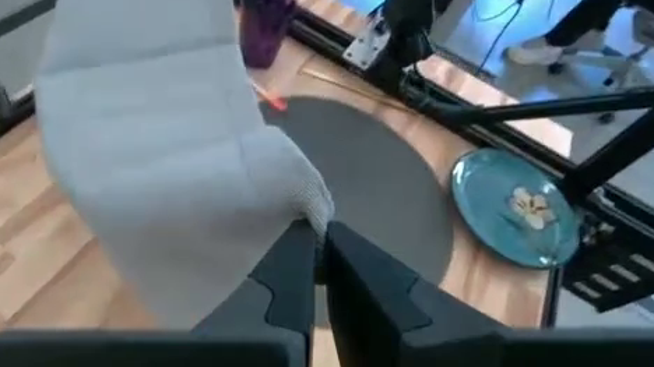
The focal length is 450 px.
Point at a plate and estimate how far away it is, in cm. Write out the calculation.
Position in the image: (520, 216)
Endpoints: (462, 156), (565, 260)
Size in pixels = √((565 − 462)² + (260 − 156)²) = 146 px
Actual size ≈ 21.3 cm
Depth = focal length × actual size / size in pixels = 450 × 21.3 / 146 = 65.7 cm
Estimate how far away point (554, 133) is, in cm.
83.5
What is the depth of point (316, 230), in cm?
10.0
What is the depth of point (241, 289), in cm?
7.0
